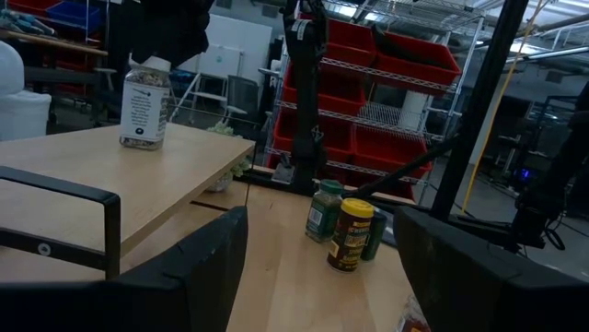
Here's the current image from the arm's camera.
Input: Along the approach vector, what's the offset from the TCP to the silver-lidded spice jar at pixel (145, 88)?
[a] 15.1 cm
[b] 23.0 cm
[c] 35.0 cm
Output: b
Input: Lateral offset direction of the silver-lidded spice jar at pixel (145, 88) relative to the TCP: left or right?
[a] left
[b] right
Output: a
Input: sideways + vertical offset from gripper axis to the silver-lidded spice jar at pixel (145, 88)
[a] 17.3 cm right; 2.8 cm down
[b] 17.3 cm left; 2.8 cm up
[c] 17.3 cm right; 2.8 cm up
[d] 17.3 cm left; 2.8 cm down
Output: b
